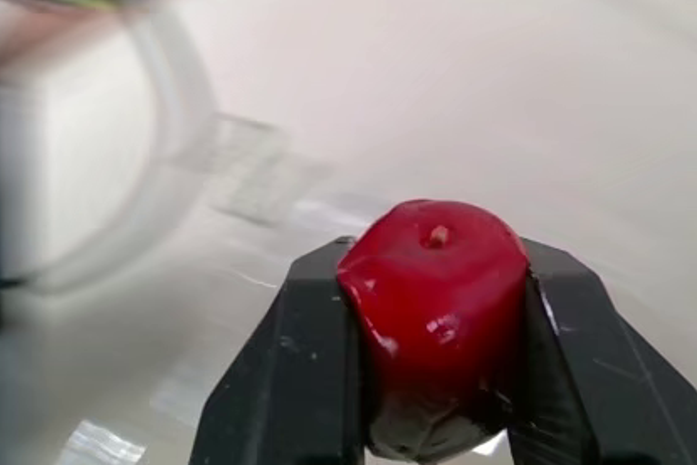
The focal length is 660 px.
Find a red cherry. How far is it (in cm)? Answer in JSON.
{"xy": [432, 318], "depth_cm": 7.0}
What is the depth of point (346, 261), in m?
0.078
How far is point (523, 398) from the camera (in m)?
0.075
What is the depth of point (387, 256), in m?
0.076
